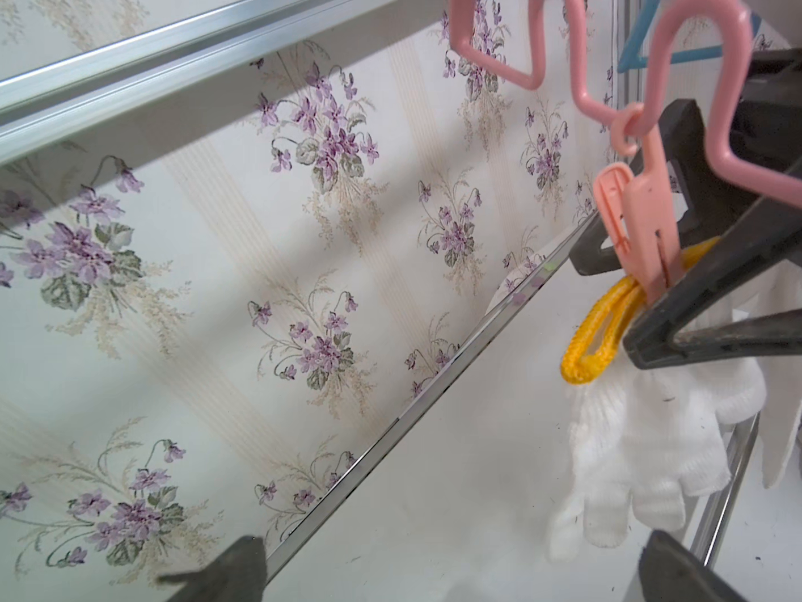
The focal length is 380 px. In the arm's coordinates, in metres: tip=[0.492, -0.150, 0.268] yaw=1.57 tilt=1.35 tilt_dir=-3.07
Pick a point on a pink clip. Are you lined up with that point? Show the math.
Pink clip: pixel (644, 231)
Spot straight below the gripper: below the picture
Offset right in the picture ≈ 0.073 m
Offset up in the picture ≈ 0.077 m
Picture right, in the arm's axes = (cos(yaw), sin(yaw)) = (cos(1.57), sin(1.57)) = (0.001, 1.000)
Picture up, in the arm's axes = (-sin(yaw), cos(yaw)) = (-1.000, 0.001)
Move = offset right × picture right + offset up × picture up = 0.073 × (0.001, 1.000) + 0.077 × (-1.000, 0.001) = (-0.077, 0.073) m
Goal = tip + move = (0.492, -0.150) + (-0.077, 0.073) = (0.415, -0.077) m
Length of the move = √((-0.077)² + 0.073²) = 0.106 m
Lined up (within 0.02 m)? 0.106 ≥ 0.02, so no
